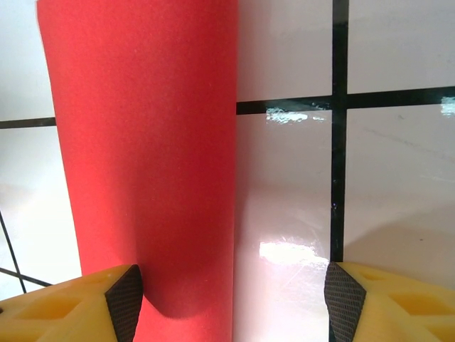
In the pointing direction, the distance still to close between the jaws and the red sheet at 143,69 is 2.1 centimetres.
To reach the red sheet at 143,69, the hand has to go left.
In the camera picture, the jaws need to travel toward the red sheet at 143,69 by going up.
